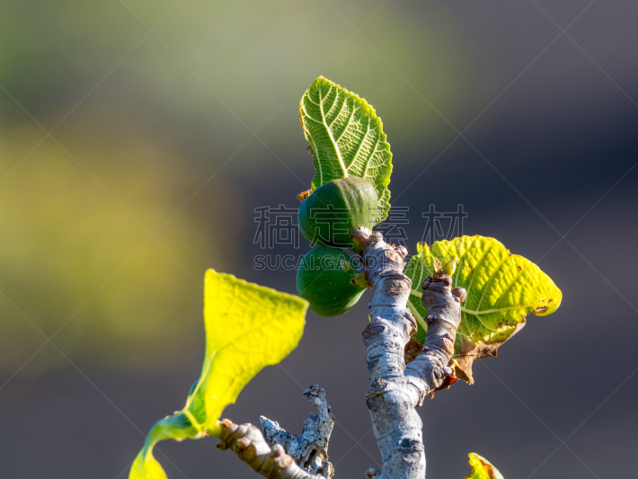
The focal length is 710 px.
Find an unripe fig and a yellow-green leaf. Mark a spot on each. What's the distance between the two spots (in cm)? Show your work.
Unripe fig: pixel (338, 211), depth: about 23.5 cm
Yellow-green leaf: pixel (485, 291), depth: about 24.1 cm
Difference across the image: about 5.7 cm
Depth difference = 24.1 - 23.5 = 0.6 cm
Total distance = sqrt(difference across the image^2 + depth difference^2) = sqrt(5.7^2 + 0.6^2) = 5.7 cm
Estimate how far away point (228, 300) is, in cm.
15.9
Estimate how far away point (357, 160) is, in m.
0.255
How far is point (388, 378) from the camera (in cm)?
18.7
